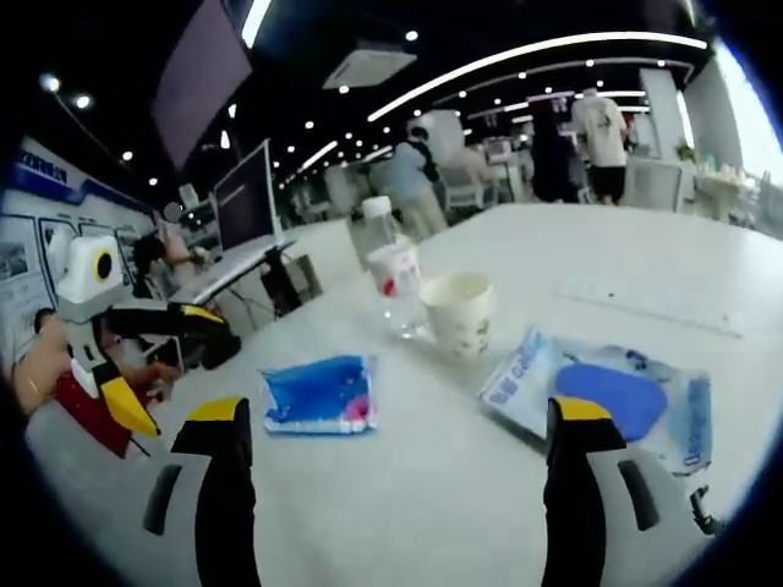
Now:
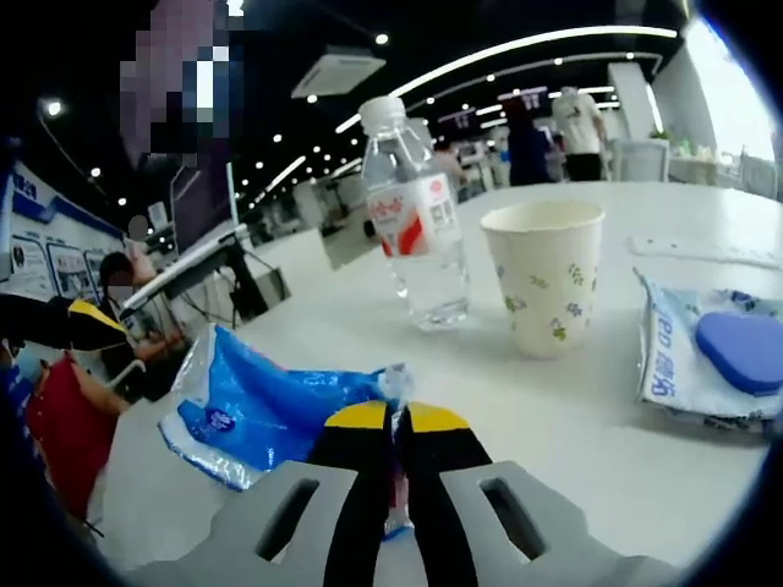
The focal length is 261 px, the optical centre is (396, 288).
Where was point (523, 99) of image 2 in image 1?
[551, 102]
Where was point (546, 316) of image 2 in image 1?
[449, 346]
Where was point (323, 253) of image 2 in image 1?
[350, 243]
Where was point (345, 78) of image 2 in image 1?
[376, 72]
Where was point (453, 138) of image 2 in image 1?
[483, 134]
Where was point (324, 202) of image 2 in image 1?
[355, 185]
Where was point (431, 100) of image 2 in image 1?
[463, 94]
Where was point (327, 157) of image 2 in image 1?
[359, 143]
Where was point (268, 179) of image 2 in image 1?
[299, 161]
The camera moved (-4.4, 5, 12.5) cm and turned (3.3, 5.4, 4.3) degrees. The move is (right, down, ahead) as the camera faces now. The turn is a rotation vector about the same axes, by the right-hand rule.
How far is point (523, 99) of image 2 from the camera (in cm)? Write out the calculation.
Same point in image 1: (551, 102)
Lens distortion: too large to triangulate
Estimated depth ≈ 200.8 cm
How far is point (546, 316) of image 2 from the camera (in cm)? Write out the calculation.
Same point in image 1: (449, 346)
Lens distortion: too large to triangulate
Estimated depth ≈ 11.7 cm
